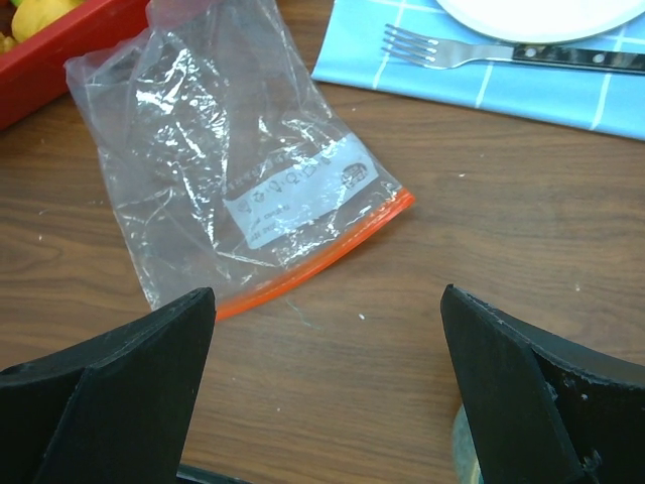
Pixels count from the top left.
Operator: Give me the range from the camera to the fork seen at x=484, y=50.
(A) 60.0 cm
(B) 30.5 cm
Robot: B
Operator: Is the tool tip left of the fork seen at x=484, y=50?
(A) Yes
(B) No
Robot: A
